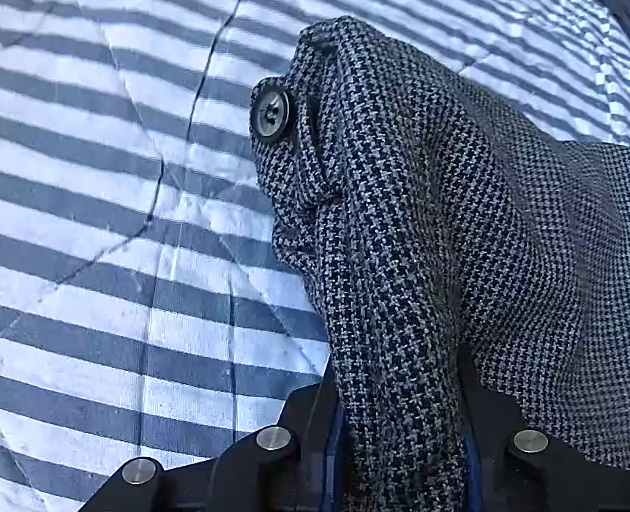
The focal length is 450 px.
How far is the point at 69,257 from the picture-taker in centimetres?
14.3

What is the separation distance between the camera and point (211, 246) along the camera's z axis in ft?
0.533

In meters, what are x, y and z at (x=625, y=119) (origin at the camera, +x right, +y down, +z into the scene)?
(0.256, -0.115, 0.303)

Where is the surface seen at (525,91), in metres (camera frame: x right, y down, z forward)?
(0.135, -0.110, 0.263)

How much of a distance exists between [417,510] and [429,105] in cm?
10.9

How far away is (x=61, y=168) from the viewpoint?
0.494ft

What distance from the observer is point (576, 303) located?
0.450 feet

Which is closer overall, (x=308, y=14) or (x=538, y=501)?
(x=538, y=501)

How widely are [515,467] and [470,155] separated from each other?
9.2cm

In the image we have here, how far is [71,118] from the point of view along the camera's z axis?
157 millimetres

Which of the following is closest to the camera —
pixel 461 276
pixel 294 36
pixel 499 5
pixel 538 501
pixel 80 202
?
pixel 538 501

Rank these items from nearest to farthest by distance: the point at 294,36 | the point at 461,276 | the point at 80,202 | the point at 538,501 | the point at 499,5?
the point at 538,501 < the point at 461,276 < the point at 80,202 < the point at 294,36 < the point at 499,5

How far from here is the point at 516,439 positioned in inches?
2.88

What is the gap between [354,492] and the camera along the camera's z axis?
0.299ft

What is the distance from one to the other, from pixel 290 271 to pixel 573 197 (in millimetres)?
109

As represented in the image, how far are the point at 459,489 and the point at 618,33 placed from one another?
505 mm

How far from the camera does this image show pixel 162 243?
15.6 cm

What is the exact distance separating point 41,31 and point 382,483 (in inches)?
8.55

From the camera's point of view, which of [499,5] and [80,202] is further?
[499,5]

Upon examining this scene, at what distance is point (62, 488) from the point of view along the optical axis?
0.117 meters

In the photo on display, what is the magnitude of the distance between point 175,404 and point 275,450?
0.075m

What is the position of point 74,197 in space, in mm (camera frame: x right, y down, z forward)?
(-89, -20, 149)

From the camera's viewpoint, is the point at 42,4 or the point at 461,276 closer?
the point at 461,276
